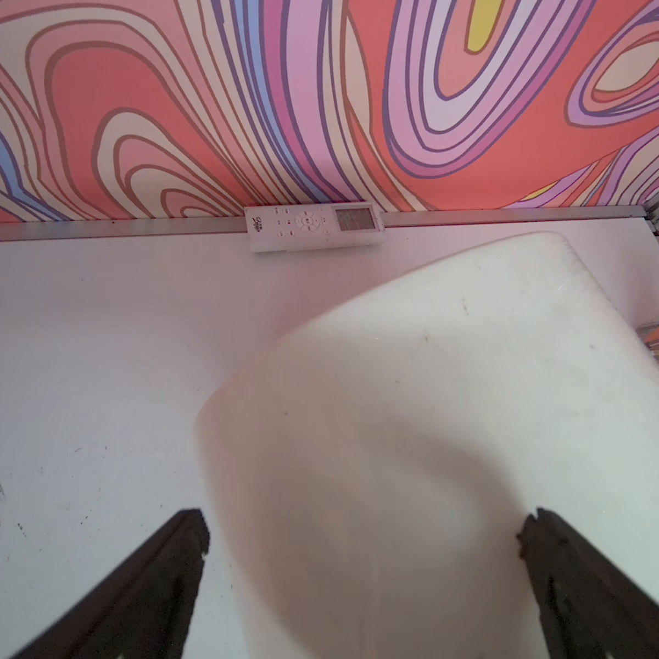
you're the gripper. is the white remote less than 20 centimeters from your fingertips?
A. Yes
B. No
B. No
